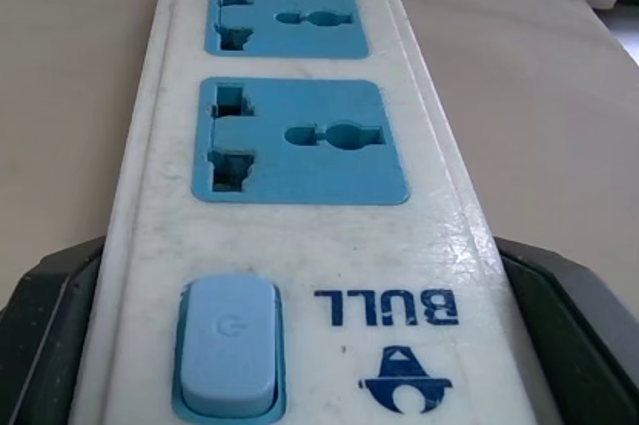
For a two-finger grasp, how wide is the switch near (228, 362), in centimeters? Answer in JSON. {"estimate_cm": 1.1}
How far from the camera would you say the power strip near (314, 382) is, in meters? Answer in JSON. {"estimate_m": 0.070}
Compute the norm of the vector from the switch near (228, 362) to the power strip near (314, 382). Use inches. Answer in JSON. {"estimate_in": 0.4}
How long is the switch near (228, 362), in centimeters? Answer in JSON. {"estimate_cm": 1.8}
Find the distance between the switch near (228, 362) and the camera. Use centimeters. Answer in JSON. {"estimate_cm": 6.8}
